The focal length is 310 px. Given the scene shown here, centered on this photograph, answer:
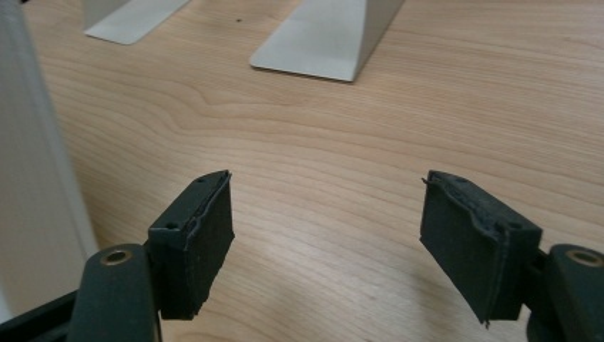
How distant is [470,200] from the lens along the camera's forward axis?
0.076 m

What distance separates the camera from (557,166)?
131 mm

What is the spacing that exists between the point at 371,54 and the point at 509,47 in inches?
3.08

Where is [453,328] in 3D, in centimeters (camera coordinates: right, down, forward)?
(5.3, 5.5, 10.7)

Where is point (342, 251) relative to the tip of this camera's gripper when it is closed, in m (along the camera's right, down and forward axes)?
(0.009, 0.028, 0.019)

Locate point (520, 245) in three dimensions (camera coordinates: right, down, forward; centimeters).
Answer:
(4.6, 1.6, 6.4)

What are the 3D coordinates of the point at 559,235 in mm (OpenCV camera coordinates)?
(97, 25, 116)

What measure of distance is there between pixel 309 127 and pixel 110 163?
130mm

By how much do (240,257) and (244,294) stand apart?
0.017 meters

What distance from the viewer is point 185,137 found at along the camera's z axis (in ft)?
0.636

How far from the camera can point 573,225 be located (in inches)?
4.59

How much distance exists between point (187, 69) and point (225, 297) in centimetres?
18.2

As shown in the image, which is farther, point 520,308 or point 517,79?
point 517,79

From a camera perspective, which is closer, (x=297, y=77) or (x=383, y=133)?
(x=383, y=133)

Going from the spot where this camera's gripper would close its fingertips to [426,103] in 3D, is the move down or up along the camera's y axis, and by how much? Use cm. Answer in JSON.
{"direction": "up", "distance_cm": 4.3}

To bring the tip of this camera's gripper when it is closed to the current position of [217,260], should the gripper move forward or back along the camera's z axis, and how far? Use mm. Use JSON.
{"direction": "back", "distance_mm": 29}

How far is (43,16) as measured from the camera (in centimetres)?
39.6

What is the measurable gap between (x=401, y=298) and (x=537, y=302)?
5.7 cm

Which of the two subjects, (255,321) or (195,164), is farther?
(195,164)

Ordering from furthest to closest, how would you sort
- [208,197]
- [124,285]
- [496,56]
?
[496,56] → [208,197] → [124,285]

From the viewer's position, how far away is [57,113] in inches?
9.69

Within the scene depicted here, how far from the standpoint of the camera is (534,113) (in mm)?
148

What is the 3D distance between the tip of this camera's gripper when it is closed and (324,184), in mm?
39

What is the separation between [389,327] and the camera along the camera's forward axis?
111 mm

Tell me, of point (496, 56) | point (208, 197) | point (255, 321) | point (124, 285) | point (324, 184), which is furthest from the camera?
point (496, 56)

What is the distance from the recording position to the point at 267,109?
0.191 metres

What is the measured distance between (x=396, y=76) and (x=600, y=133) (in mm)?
97
